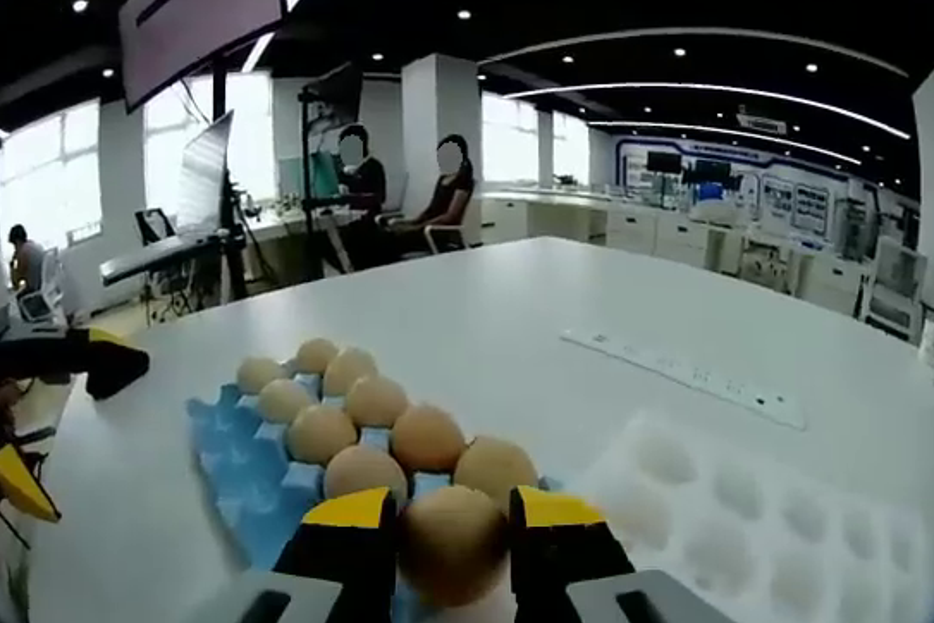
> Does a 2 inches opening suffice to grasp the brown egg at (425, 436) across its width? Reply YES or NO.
YES
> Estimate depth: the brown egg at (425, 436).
Around 7.3 inches
